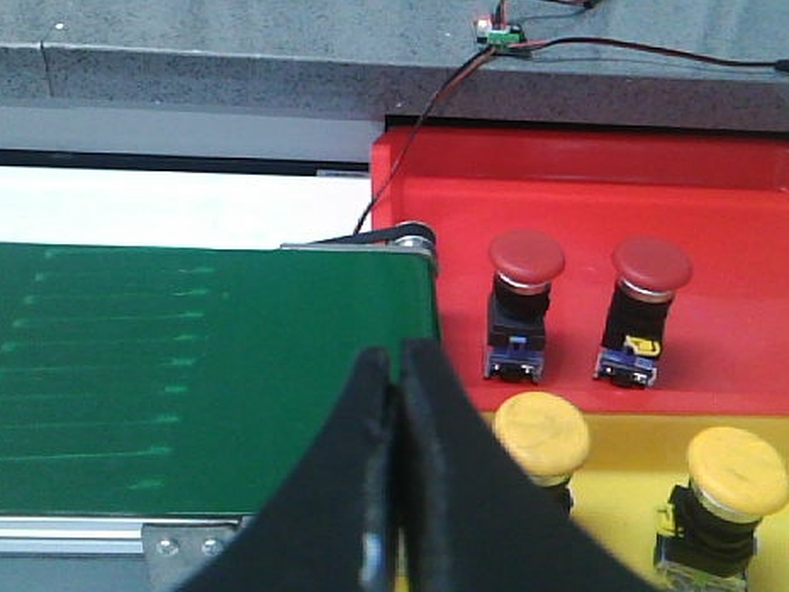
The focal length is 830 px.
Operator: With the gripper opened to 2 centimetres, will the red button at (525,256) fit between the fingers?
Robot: No
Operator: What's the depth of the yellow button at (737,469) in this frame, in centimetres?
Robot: 31.6 centimetres
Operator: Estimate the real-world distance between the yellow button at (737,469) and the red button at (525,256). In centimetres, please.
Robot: 13.4 centimetres
